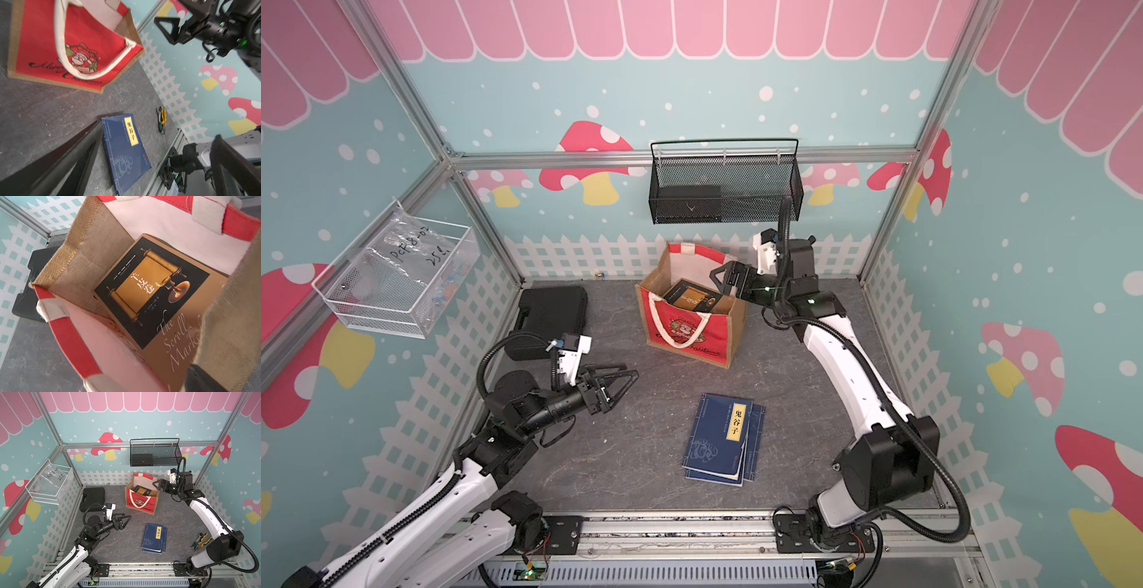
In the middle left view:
Is the black-and-tan book located at (157, 293) less than 0.5 meters away from where the picture was taken? Return a boolean. -> true
camera to the spot at (116, 275) distance pls
A rough figure will do. Reply in plain English. -> The camera is separated from the spot at (116, 275) by 0.37 meters.
Could you estimate how far the spot at (155, 335) is from the camera? A rough figure will do. Reply in plain English. -> The spot at (155, 335) lies at roughly 0.30 meters from the camera.
From the black-and-tan book located at (157, 293), how far is the spot at (155, 335)? A rough figure will do. Reply in plain English. -> The estimated distance from the spot at (155, 335) to the black-and-tan book located at (157, 293) is 0.06 meters.
For my depth test, please say which of the spot at (25, 256) and the spot at (89, 250) is the farther object. Reply in plain English. -> When the spot at (25, 256) and the spot at (89, 250) are compared by camera distance, the farther is the spot at (25, 256).
